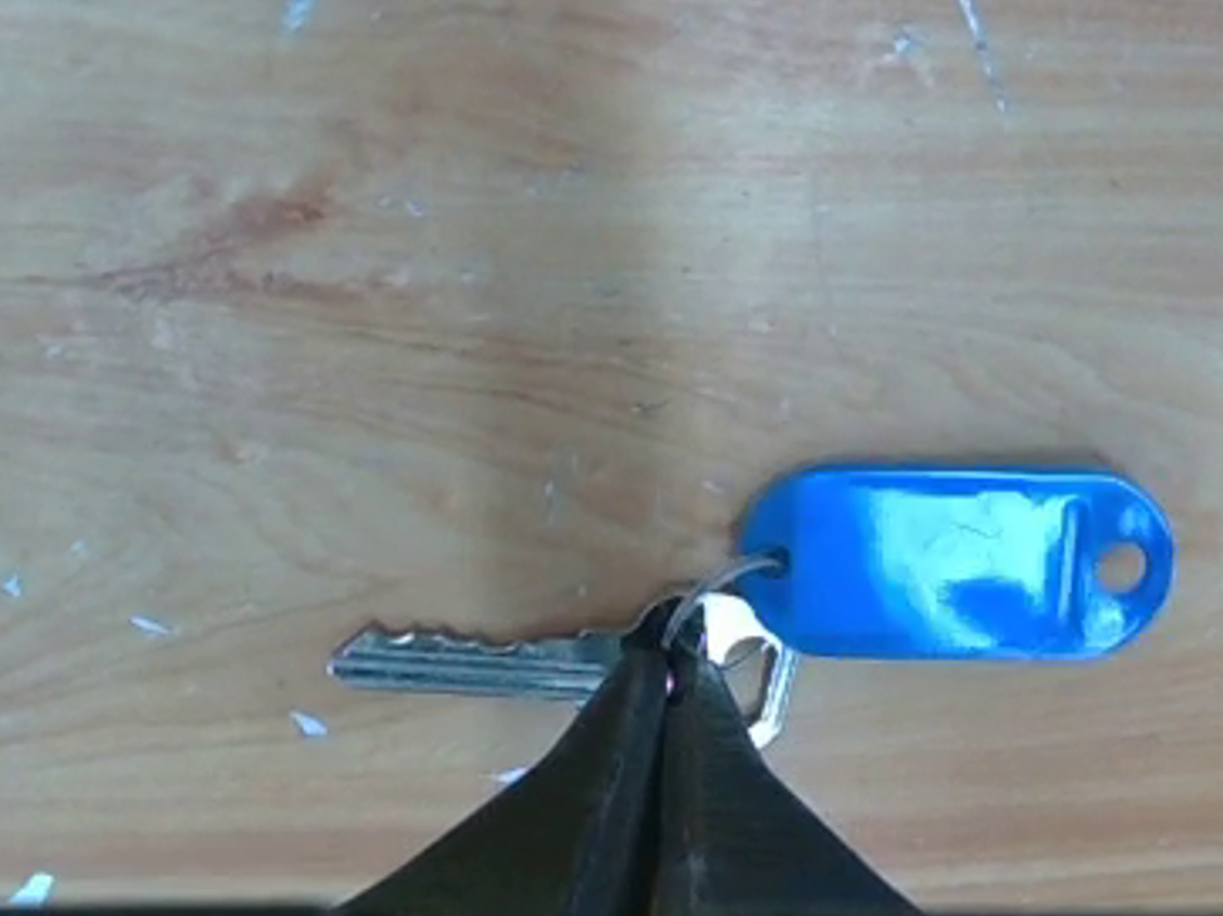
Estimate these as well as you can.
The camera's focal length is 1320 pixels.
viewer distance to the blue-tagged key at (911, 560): 14.7 centimetres
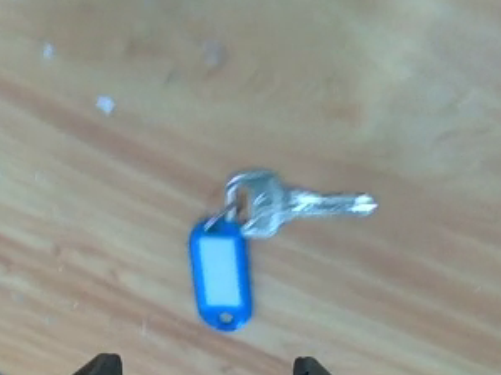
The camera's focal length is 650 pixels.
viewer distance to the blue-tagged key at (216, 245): 24.5 centimetres
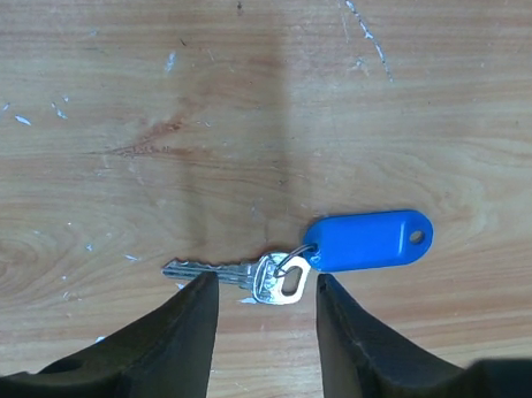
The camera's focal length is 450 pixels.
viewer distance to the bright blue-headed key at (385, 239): 16.3 centimetres
